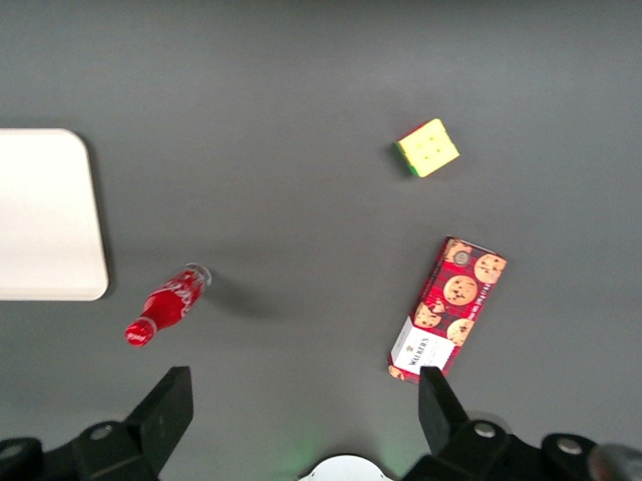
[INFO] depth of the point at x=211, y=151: 56.4 cm
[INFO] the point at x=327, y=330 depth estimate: 63.9 cm
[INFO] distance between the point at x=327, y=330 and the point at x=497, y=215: 32.1 cm
